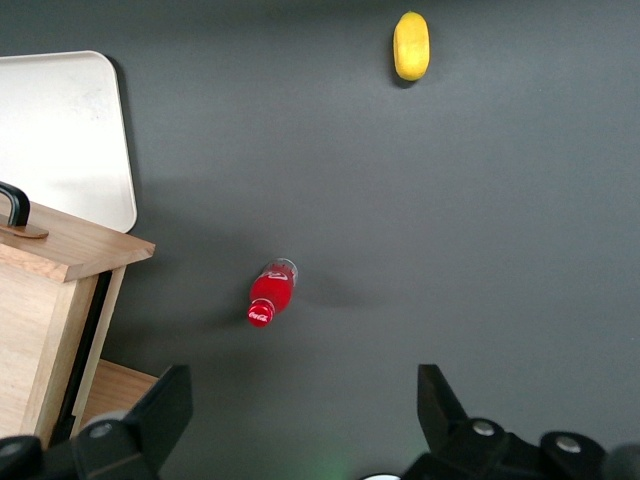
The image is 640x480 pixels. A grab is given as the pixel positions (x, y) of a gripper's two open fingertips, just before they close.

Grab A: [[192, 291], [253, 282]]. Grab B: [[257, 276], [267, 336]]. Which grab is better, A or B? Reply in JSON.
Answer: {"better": "B", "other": "misses"}

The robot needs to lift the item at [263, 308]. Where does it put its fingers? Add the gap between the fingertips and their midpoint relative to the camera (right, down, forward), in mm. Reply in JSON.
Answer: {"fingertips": [[248, 289], [286, 312]], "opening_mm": 52, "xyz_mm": [-68, 72, 457]}

